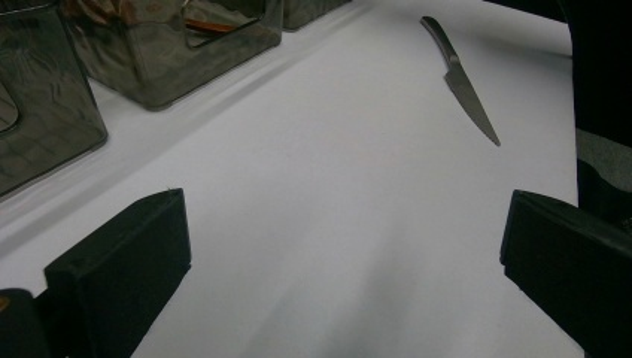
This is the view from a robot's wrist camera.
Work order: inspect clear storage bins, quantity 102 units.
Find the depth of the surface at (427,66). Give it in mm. 311 millimetres
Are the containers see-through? Yes, they are.
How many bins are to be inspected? The work order lists 102 units.
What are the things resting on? They are resting on a smooth white surface.
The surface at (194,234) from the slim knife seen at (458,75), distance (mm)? 272 millimetres
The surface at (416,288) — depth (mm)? 154 millimetres
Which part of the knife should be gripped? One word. Handle
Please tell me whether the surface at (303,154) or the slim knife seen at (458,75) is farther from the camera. the slim knife seen at (458,75)
